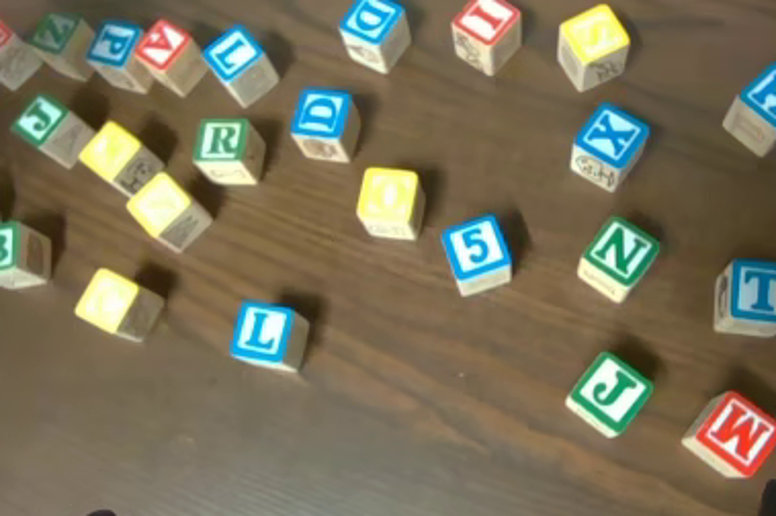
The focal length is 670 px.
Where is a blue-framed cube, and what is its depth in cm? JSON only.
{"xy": [754, 297], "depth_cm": 32.3}
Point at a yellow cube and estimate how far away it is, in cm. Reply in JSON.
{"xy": [392, 201], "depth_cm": 36.5}
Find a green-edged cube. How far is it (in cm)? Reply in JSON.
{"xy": [609, 394], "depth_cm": 32.3}
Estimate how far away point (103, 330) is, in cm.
40.4
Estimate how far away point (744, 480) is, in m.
0.332
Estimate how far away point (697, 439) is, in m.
0.312
